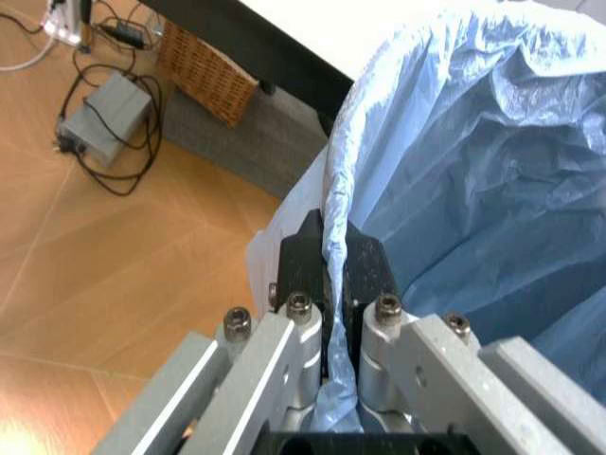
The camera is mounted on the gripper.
- How far from the camera would you say the spot at pixel x=492, y=285 is in metres?
= 0.217
- What's the straight distance from the spot at pixel x=21, y=404 over to the spot at pixel x=488, y=147 in metres?
= 0.875
- Please tell me the depth of the spot at pixel x=488, y=147 as seen from the camera. (Unit: metres)
= 0.178
- Let me know how far beyond the spot at pixel x=462, y=112 the spot at pixel x=21, y=404 sits along the viewing direction. (Unit: metres)
= 0.464
